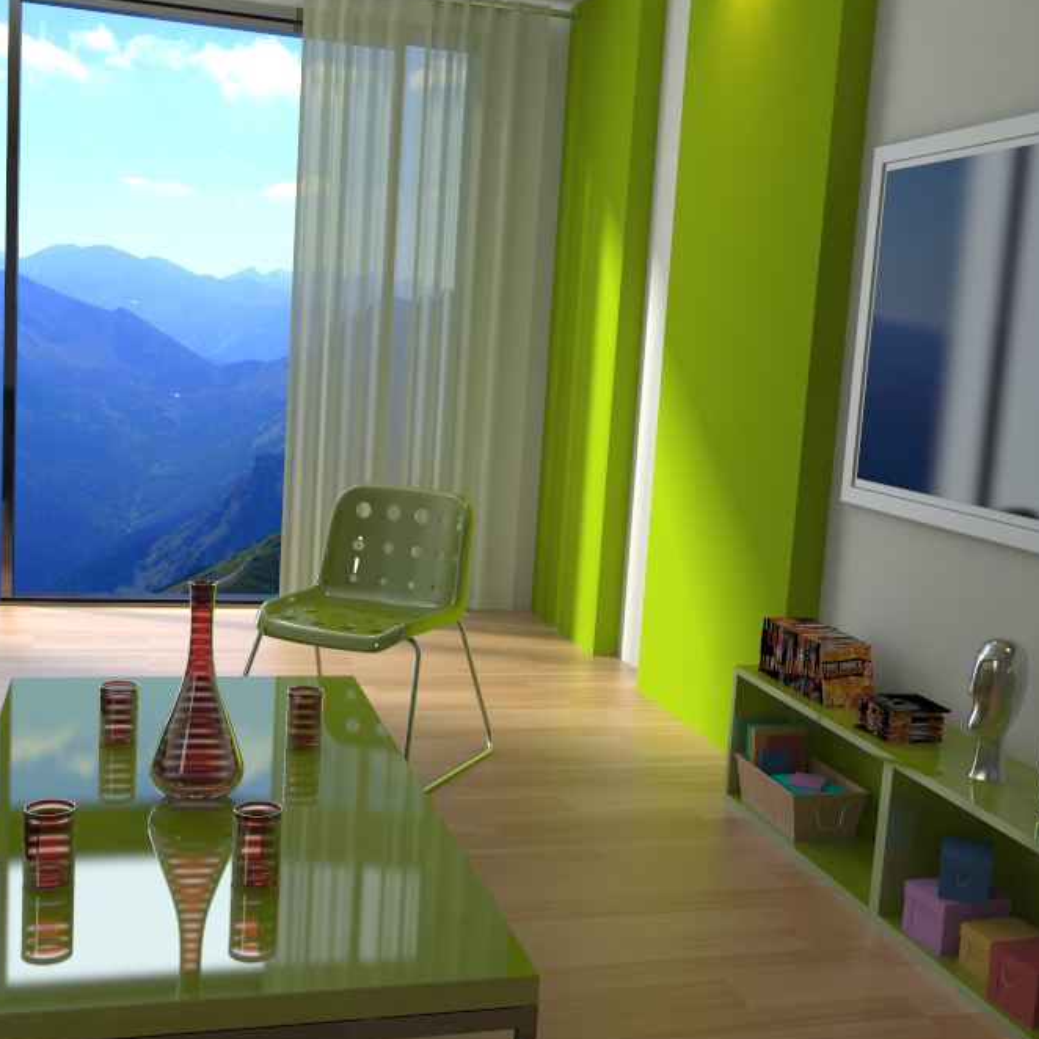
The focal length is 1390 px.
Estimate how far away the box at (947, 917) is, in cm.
294.9
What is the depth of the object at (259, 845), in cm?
217.8
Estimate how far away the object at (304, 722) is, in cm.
289.5
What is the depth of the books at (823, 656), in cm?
358.0
